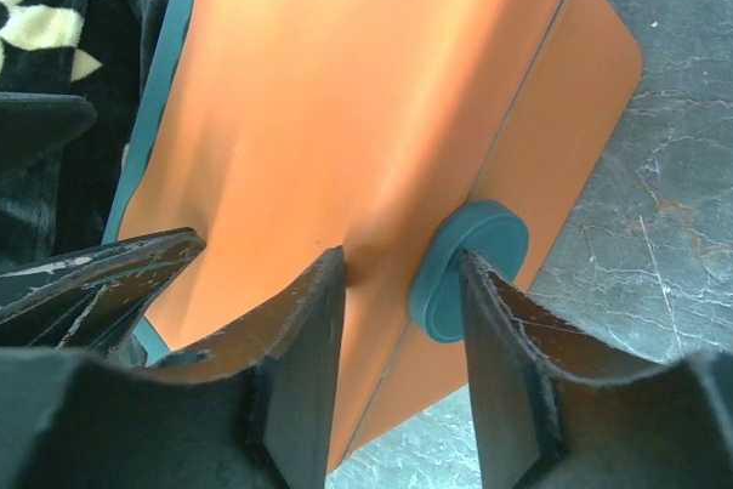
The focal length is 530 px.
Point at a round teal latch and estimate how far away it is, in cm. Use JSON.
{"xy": [483, 228], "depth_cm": 15.5}
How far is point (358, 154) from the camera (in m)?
0.152
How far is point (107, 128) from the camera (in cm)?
47.1
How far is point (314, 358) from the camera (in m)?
0.096
